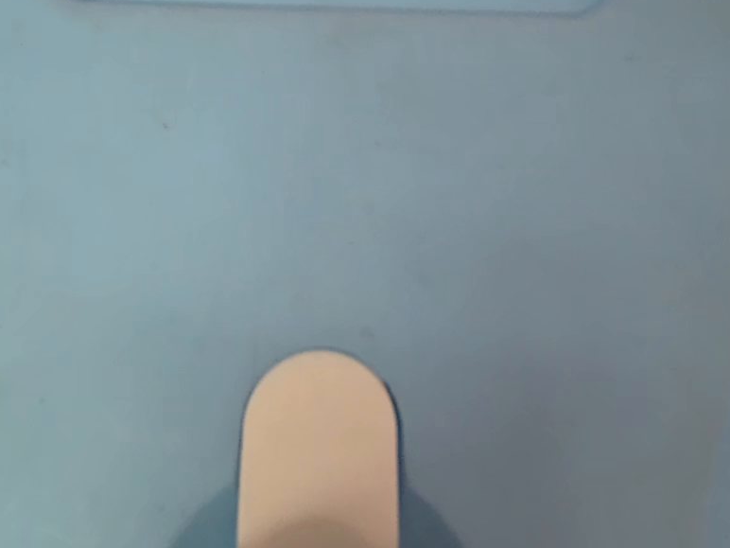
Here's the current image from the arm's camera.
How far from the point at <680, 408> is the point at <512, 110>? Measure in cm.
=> 5.1
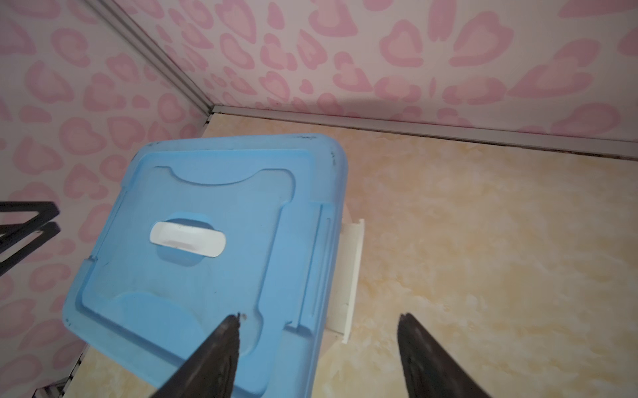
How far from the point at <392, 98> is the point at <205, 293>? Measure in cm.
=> 37.9
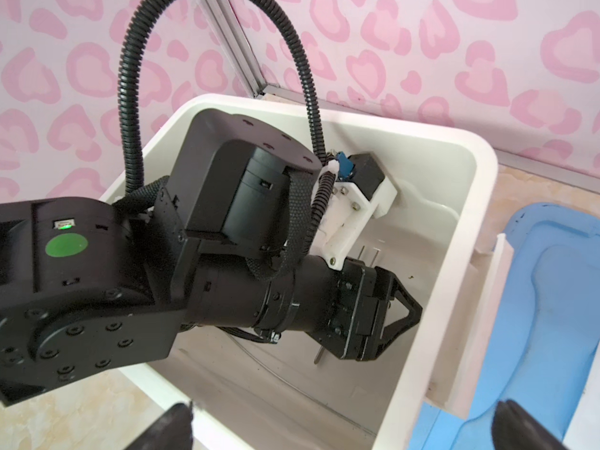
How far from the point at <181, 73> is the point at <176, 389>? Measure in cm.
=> 56.7
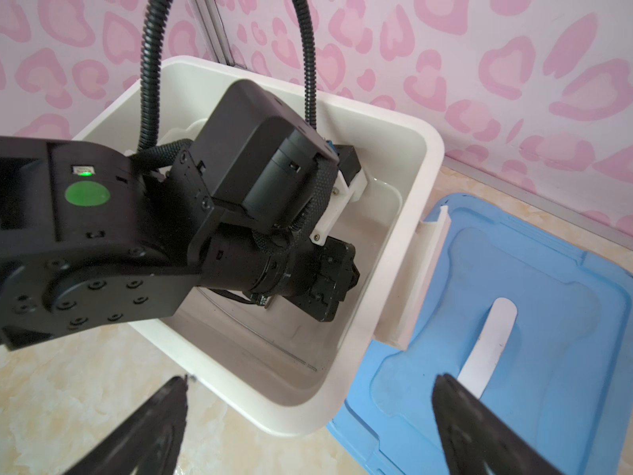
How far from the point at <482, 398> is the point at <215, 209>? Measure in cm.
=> 30.4
